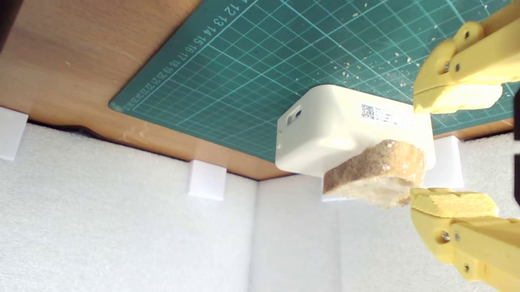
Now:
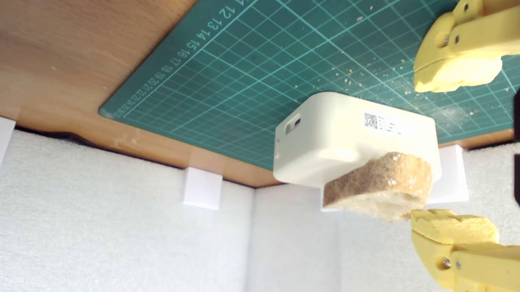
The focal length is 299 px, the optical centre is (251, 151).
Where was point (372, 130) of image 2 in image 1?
[369, 120]
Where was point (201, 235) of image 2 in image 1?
[206, 225]
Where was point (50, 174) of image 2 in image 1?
[62, 165]
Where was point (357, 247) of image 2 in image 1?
[356, 234]
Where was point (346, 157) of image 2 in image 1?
[344, 146]
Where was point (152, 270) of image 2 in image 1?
[159, 257]
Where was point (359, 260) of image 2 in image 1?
[358, 247]
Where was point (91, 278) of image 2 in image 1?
[102, 264]
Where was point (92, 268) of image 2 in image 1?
[102, 254]
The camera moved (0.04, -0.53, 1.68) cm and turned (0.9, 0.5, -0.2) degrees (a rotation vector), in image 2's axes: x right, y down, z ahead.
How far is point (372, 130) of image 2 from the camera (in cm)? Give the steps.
Match in image 1: (369, 120)
Lens distortion: small
Corrected for the turn = (369, 120) rotated by (-0.9, -0.5, 0.2) degrees = (366, 125)
Parallax in x = 366 - 372 = -6 px, too small to triangulate
Depth by eye ~ 27.5 cm
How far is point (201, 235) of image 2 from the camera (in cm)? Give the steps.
Match in image 1: (206, 225)
Lens distortion: small
Corrected for the turn = (206, 225) rotated by (-0.9, -0.5, 0.2) degrees = (203, 230)
Parallax in y = 230 - 235 = -5 px, too small to triangulate
Depth by eye ~ 56.0 cm
